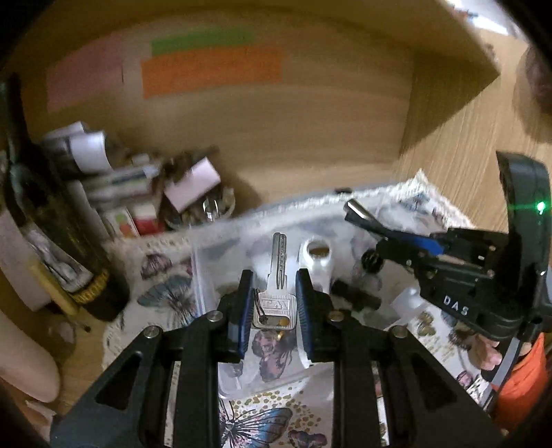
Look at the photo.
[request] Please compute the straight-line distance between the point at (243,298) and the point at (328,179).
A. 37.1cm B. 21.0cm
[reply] A
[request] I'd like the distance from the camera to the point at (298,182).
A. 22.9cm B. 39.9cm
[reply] B
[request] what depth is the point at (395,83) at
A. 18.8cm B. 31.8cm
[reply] B
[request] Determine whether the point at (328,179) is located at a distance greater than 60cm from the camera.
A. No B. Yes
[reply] A
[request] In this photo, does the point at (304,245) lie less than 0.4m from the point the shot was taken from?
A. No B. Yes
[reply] B
